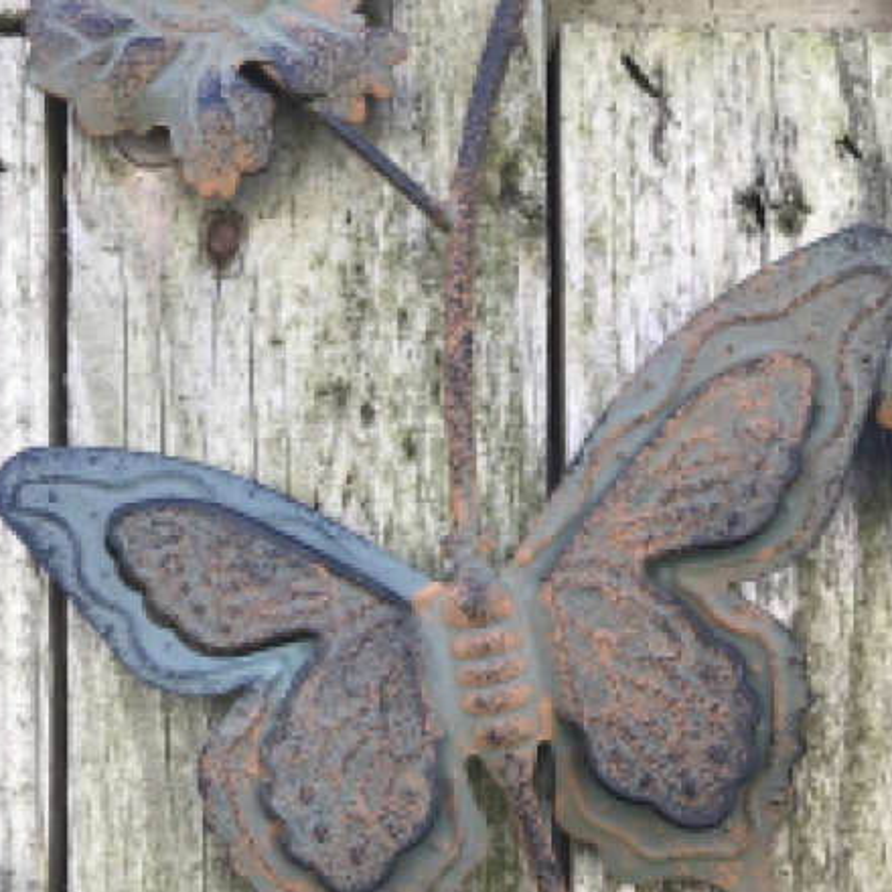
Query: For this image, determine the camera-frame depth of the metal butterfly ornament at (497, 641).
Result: 41.8 centimeters
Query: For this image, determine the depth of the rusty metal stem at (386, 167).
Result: 43.7 centimeters
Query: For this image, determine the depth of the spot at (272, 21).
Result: 44.2 centimeters
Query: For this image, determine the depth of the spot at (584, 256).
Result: 46.1 centimeters
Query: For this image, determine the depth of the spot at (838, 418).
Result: 42.5 centimeters
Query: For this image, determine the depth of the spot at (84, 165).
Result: 46.5 centimeters
